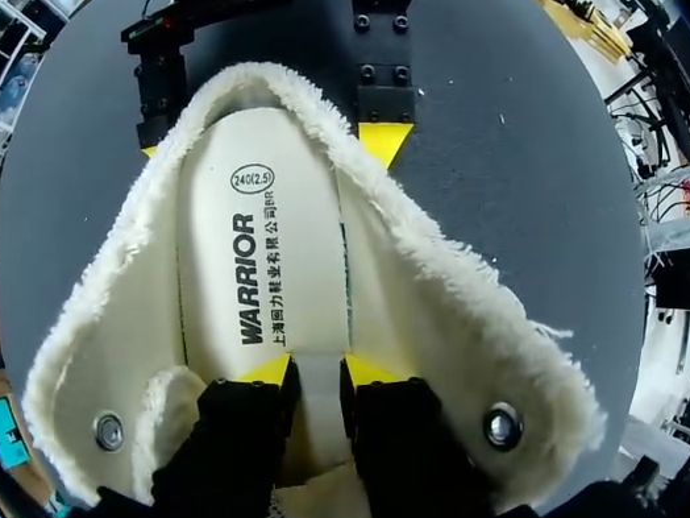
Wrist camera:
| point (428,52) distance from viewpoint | 5.1 in |
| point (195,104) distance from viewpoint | 3.2 in |
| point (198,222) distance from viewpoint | 3.8 in |
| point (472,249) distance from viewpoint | 4.8 in |
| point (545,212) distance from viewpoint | 4.9 in |
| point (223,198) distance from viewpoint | 3.8 in |
